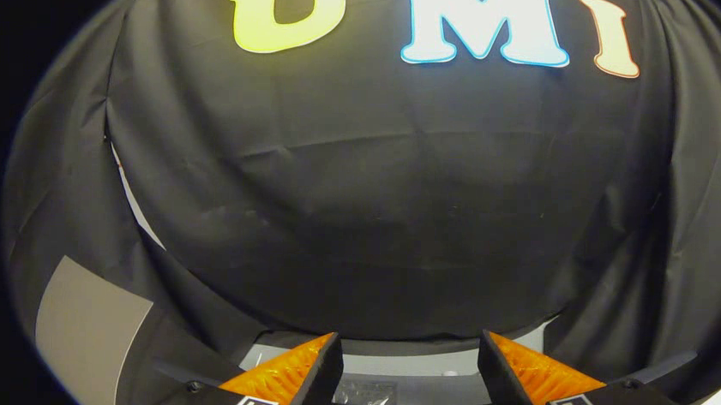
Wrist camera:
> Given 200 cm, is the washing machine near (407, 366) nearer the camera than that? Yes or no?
Yes.
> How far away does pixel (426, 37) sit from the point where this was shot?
About 50.0 cm.
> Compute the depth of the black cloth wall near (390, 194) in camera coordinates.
About 68.3 cm.
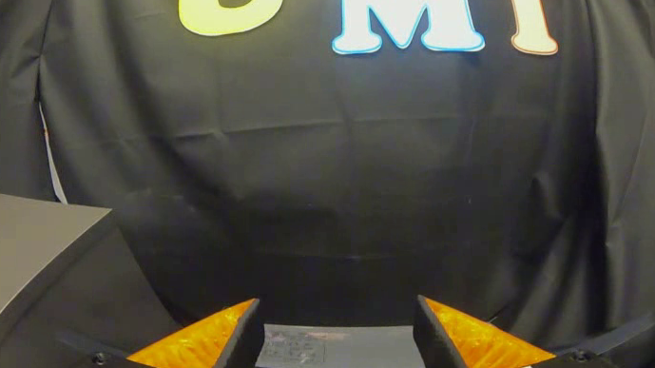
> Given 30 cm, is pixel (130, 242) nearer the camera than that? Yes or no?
No.
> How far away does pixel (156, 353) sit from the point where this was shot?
About 8.4 cm.
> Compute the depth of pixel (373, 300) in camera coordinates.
About 90.4 cm.
